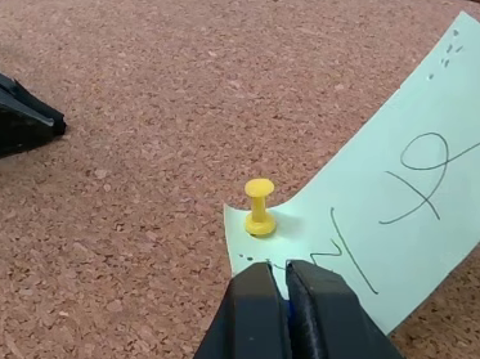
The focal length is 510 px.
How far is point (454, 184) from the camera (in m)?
0.091
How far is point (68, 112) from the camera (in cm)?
17.0
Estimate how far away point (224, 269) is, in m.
0.117
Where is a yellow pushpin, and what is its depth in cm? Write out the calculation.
Location: (259, 225)
Opposite edges: (259, 179), (260, 235)
Apparent size = sqrt((260 - 259)**2 + (235 - 179)**2) = 56 px
Real size ~ 1.4 cm
Depth = focal length * real size / apparent size = 510 * 1.4 / 56 = 12.8 cm
